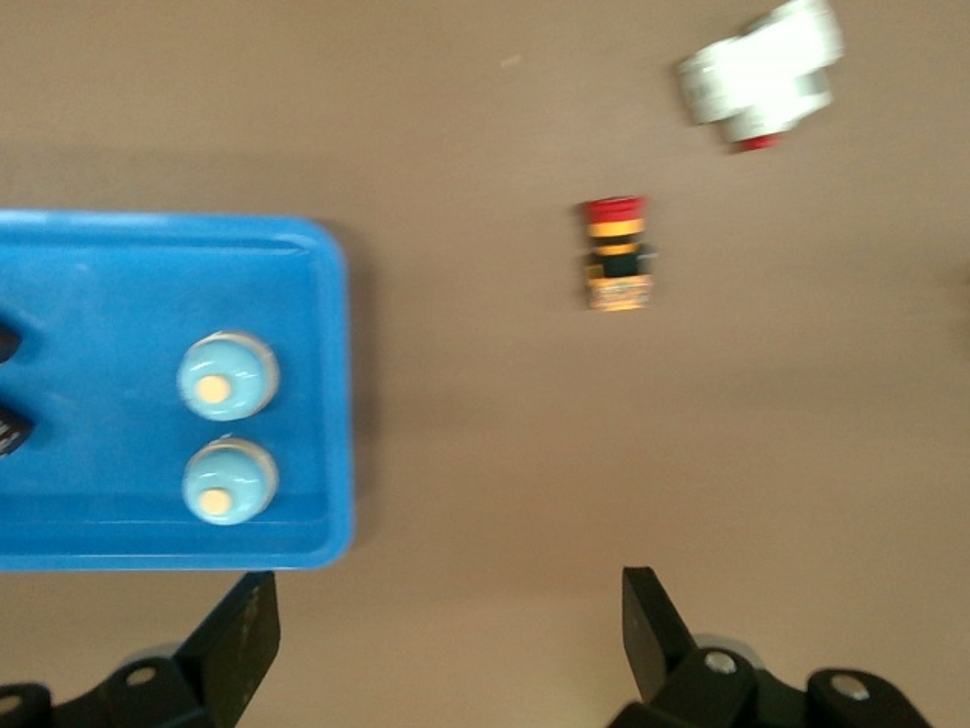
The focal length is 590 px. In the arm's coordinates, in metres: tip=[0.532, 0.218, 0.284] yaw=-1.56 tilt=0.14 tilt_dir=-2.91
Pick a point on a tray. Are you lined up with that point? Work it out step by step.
Tray: at (109, 294)
Spot straight below the gripper: (458, 351)
Offset right in the picture ≈ -0.248 m
Offset up in the picture ≈ 0.048 m
Picture right, in the arm's axes = (cos(yaw), sin(yaw)) = (cos(-1.56), sin(-1.56)) = (0.011, -1.000)
Picture up, in the arm's axes = (-sin(yaw), cos(yaw)) = (1.000, 0.011)
Move = offset right × picture right + offset up × picture up = -0.248 × (0.011, -1.000) + 0.048 × (1.000, 0.011) = (0.045, 0.249) m
New position = tip + move = (0.532, 0.218) + (0.045, 0.249) = (0.577, 0.467) m
Distance to move = √(0.045² + 0.249²) = 0.253 m
Lined up (within 0.02 m)? 0.253 ≥ 0.02, so no
